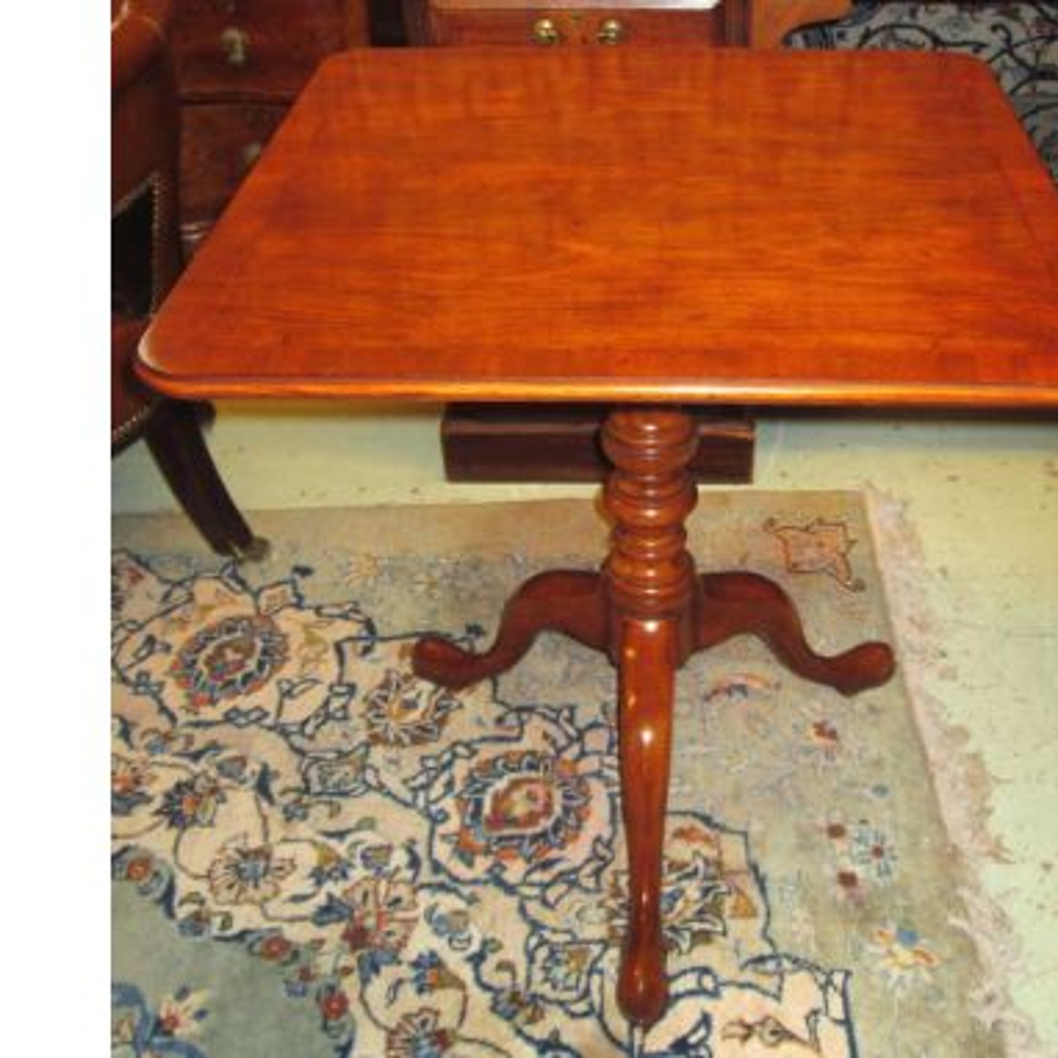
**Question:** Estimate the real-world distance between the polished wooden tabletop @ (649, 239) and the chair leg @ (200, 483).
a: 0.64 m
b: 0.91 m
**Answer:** b

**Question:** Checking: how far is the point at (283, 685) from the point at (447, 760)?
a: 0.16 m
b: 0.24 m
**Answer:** b

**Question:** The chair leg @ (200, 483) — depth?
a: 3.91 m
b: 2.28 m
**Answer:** b

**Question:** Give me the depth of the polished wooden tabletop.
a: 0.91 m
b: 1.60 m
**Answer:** b

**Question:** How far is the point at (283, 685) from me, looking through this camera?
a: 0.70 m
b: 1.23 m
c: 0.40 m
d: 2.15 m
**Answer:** d

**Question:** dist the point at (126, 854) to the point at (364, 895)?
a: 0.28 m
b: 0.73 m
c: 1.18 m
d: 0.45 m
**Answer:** a

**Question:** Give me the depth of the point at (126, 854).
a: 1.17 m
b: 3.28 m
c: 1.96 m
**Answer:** c

